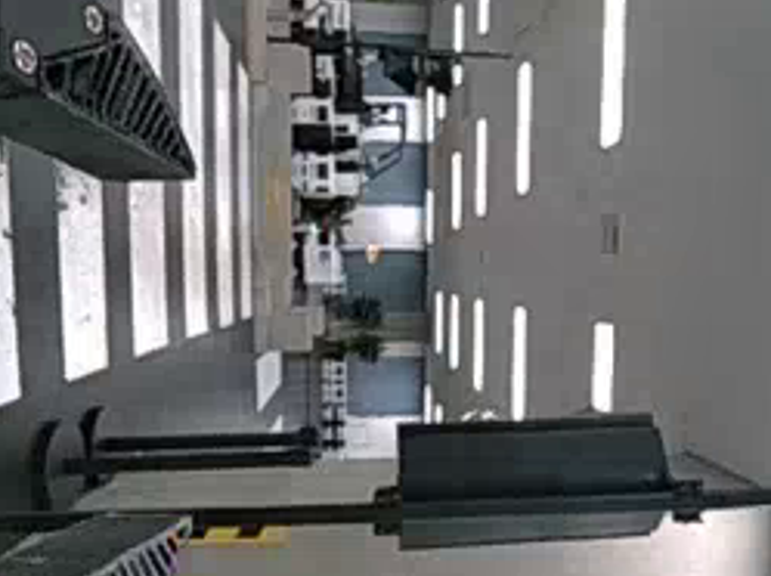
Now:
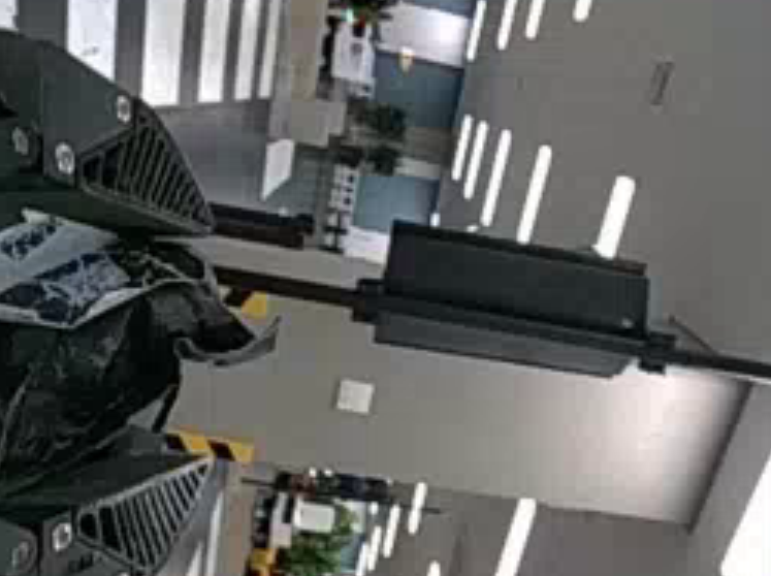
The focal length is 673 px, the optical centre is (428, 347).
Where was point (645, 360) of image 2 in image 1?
[678, 511]
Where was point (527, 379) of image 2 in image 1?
[563, 553]
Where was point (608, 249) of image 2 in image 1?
[604, 395]
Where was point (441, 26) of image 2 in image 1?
[398, 218]
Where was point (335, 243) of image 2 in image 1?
[335, 435]
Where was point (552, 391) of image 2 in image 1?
[591, 561]
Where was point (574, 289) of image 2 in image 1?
[588, 455]
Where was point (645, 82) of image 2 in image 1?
[597, 235]
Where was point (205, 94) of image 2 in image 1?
[193, 328]
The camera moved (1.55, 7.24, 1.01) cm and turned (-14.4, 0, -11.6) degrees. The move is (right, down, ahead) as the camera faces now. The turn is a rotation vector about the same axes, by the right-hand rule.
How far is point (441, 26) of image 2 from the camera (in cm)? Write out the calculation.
Match in image 1: (398, 218)
Lens distortion: small
Corrected for the turn = (398, 218) rotated by (14.4, 0, 11.6) degrees = (442, 27)
Parallax in x = 442 - 441 = 1 px, too small to triangulate
Depth by eye: about 987.0 cm
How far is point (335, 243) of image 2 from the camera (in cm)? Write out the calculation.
Match in image 1: (335, 435)
Lens distortion: small
Corrected for the turn = (335, 435) rotated by (14.4, 0, 11.6) degrees = (336, 245)
Parallax in y = 245 - 243 = 2 px, too small to triangulate
Depth by eye: about 1021.6 cm
